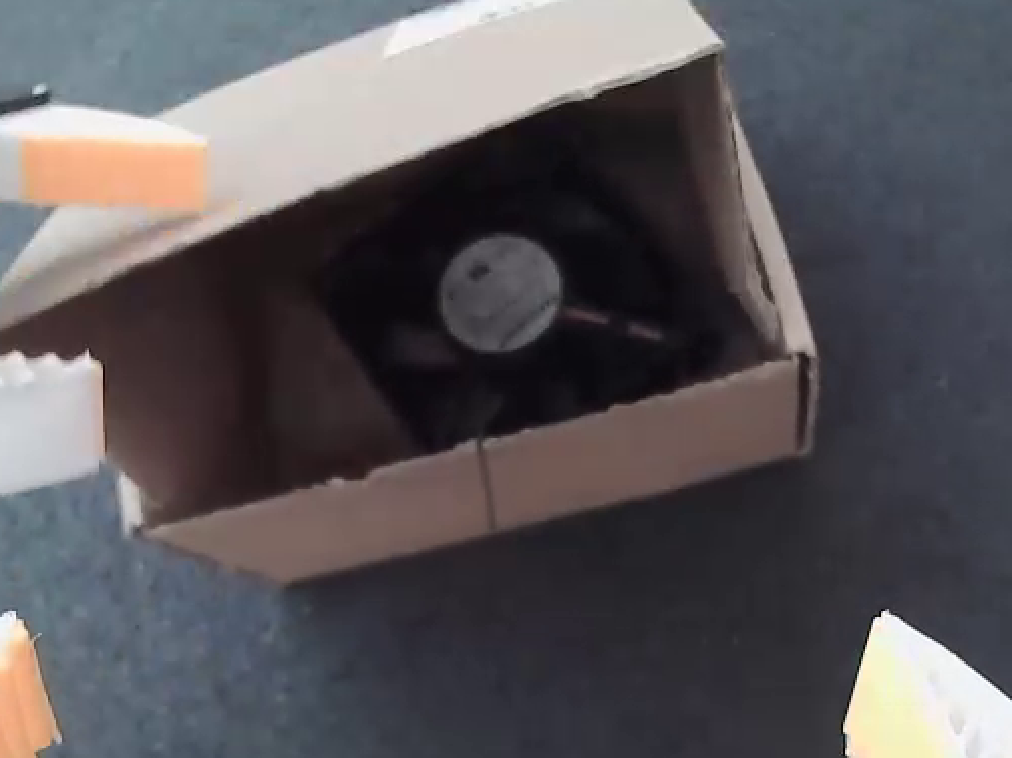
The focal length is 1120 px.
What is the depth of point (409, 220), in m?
0.347
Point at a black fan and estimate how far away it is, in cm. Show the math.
Pixel: (508, 306)
Edges: (389, 398), (642, 226)
Size in pixels = √((642 − 389)² + (398 − 226)²) = 306 px
Physical size ≈ 9.5 cm
Depth = focal length × physical size ÷ size in pixels = 1120 × 9.5 ÷ 306 = 34.8 cm
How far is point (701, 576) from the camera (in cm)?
31.7
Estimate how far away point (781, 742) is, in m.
0.297
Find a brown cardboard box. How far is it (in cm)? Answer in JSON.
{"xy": [262, 457], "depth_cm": 35.8}
